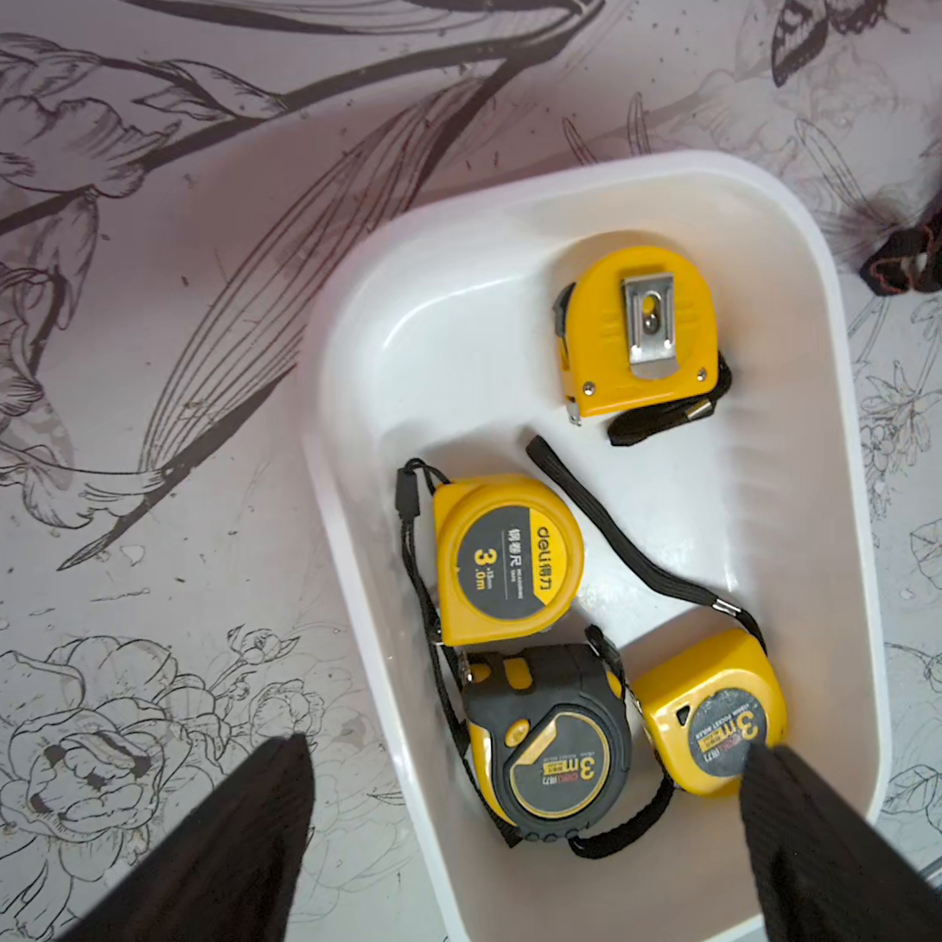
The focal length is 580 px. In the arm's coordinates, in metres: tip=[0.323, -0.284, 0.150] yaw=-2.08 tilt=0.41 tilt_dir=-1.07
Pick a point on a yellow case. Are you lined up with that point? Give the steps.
Yellow case: pixel (716, 684)
Going straight down, the gripper lands at: (460, 559)
Offset right in the picture ≈ 0.102 m
Offset up in the picture ≈ -0.056 m
Picture right, in the arm's axes = (cos(yaw), sin(yaw)) = (cos(-2.08), sin(-2.08)) = (-0.487, -0.873)
Picture up, in the arm's axes = (-sin(yaw), cos(yaw)) = (0.873, -0.487)
Move = offset right · picture right + offset up · picture up = 0.102 · (-0.487, -0.873) + (-0.056) · (0.873, -0.487) = (-0.099, -0.062) m
Goal = tip + move = (0.323, -0.284) + (-0.099, -0.062) = (0.224, -0.346) m
Distance to move = √((-0.099)² + (-0.062)²) = 0.117 m
Lined up (within 0.02 m)? 0.117 ≥ 0.02, so no
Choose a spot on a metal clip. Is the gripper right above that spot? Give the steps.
Metal clip: pixel (647, 291)
Going straight down, the gripper lands at: (460, 559)
Offset right in the picture ≈ 0.066 m
Offset up in the picture ≈ 0.087 m
Picture right, in the arm's axes = (cos(yaw), sin(yaw)) = (cos(-2.08), sin(-2.08)) = (-0.487, -0.873)
Picture up, in the arm's axes = (-sin(yaw), cos(yaw)) = (0.873, -0.487)
Move = offset right · picture right + offset up · picture up = 0.066 · (-0.487, -0.873) + 0.087 · (0.873, -0.487) = (0.044, -0.100) m
Goal = tip + move = (0.323, -0.284) + (0.044, -0.100) = (0.367, -0.384) m
Distance to move = √(0.044² + (-0.100)²) = 0.109 m
Lined up (within 0.02 m)? 0.109 ≥ 0.02, so no
